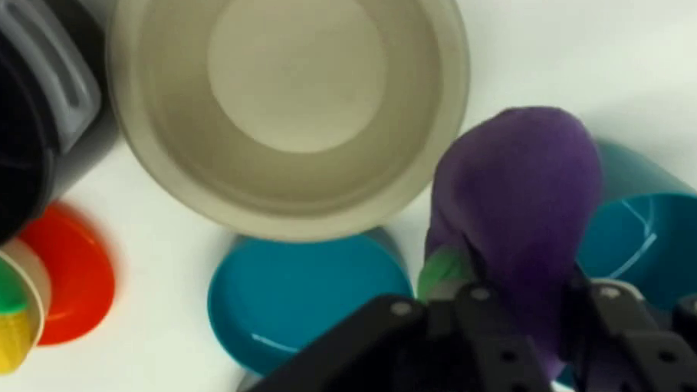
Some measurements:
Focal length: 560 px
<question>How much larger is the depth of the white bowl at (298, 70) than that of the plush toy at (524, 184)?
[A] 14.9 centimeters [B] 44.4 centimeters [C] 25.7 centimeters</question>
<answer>[A]</answer>
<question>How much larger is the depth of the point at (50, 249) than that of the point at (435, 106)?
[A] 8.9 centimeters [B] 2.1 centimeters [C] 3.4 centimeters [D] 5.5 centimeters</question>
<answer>[D]</answer>
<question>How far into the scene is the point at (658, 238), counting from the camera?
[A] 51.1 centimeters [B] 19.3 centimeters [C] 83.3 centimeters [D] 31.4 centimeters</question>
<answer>[D]</answer>
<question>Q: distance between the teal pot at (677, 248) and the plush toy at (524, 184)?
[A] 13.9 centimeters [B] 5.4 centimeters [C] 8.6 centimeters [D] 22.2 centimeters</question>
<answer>[D]</answer>
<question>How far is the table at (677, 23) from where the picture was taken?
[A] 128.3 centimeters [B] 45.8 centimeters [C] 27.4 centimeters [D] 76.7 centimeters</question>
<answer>[C]</answer>
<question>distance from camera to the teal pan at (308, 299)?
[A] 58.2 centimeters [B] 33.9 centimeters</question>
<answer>[B]</answer>
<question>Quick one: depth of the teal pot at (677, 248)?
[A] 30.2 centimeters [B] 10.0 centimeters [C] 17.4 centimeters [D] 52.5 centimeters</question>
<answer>[A]</answer>
